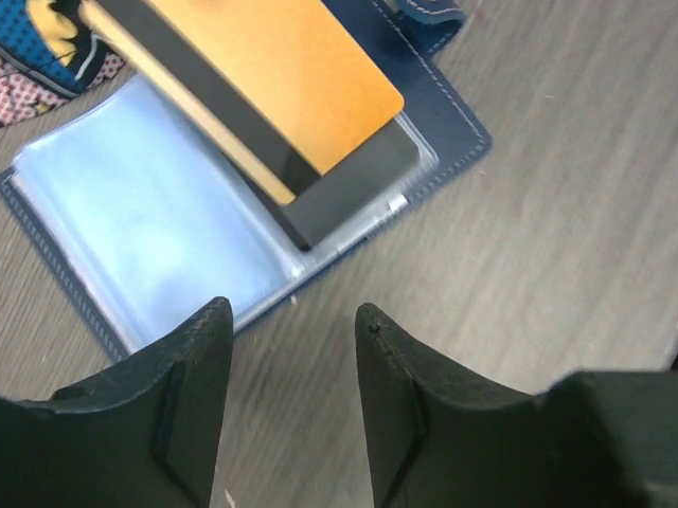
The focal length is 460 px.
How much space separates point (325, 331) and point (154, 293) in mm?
63

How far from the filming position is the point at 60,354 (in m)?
0.167

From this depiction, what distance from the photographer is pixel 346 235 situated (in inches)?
6.52

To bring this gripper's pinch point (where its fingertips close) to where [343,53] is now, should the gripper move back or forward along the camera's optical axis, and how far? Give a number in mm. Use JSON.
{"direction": "back", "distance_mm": 21}

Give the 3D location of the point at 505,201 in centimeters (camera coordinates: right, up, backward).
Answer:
(6.0, 1.9, -17.1)

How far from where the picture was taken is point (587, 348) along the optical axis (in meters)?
0.169

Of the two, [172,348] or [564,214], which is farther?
[564,214]

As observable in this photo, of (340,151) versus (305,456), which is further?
(305,456)

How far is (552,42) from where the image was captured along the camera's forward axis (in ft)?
0.572

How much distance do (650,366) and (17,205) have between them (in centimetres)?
23.6

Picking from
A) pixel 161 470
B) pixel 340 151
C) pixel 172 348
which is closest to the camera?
pixel 161 470

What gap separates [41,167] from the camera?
15.5 cm

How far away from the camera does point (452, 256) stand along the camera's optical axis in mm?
170

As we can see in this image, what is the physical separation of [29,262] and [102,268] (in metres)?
0.037

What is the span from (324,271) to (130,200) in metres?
0.075

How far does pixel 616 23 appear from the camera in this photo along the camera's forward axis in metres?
0.175

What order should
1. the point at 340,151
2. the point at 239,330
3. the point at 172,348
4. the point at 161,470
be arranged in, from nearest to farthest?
the point at 161,470 < the point at 172,348 < the point at 340,151 < the point at 239,330

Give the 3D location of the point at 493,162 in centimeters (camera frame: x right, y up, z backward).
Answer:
(5.6, 3.3, -17.2)

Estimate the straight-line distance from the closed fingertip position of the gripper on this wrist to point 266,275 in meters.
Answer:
0.018

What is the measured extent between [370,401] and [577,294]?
0.096 m

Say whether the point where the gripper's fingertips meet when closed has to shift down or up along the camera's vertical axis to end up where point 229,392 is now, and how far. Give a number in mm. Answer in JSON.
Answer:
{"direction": "down", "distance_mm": 33}

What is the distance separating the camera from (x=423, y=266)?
170mm

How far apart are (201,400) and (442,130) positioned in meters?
0.126

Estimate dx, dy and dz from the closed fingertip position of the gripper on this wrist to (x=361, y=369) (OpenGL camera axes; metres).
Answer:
(0.022, -0.014, 0.017)

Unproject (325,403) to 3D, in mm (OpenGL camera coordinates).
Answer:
(-5, -55, -167)

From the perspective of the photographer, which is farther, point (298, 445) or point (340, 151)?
point (298, 445)

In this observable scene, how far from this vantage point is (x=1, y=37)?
0.147m
